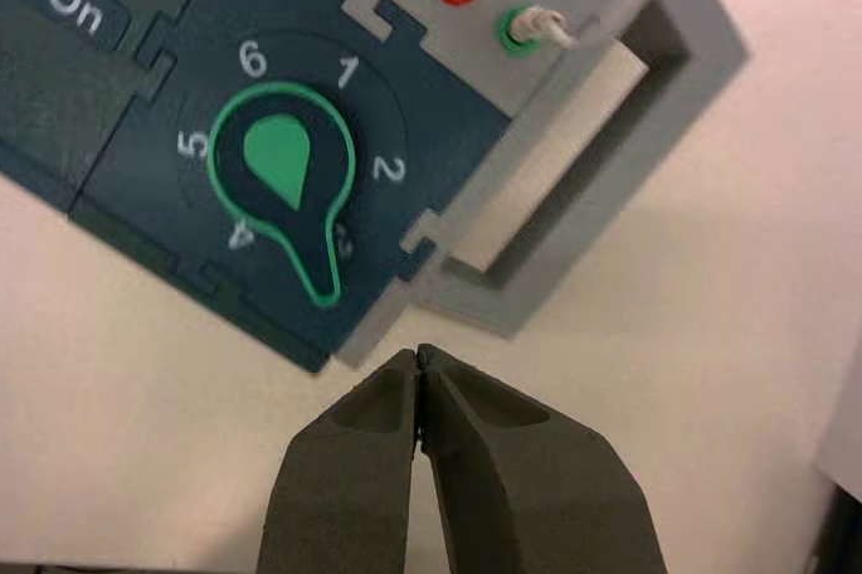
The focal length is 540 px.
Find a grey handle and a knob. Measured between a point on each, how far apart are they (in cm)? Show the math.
Grey handle: at (599, 159), depth ≈ 17.4 cm
Knob: at (277, 159), depth ≈ 14.7 cm
Difference in the image plane ≈ 10.0 cm
Depth difference = 17.4 - 14.7 = 2.7 cm
Distance = √(difference in the image plane² + depth difference²) = √(10.0² + 2.7²) = 10.4 cm
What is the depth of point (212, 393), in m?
0.29
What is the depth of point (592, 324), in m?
0.28
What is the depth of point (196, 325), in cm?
27.6
